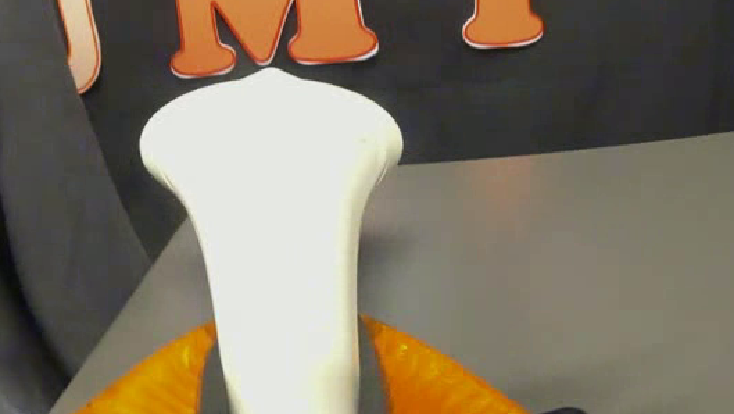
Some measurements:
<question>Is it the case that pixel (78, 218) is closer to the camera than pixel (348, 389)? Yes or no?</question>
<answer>no</answer>
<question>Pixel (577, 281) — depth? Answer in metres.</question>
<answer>0.213</answer>
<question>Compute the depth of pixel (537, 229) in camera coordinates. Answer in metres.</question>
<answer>0.260</answer>
